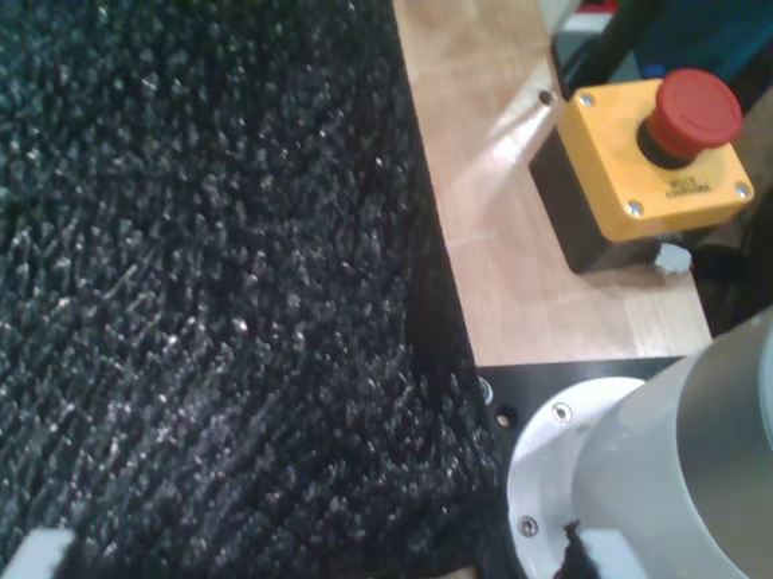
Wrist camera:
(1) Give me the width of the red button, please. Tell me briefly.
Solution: Best guess: 3.6 cm.
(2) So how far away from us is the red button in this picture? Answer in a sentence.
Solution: The camera is 34.3 cm from the red button.
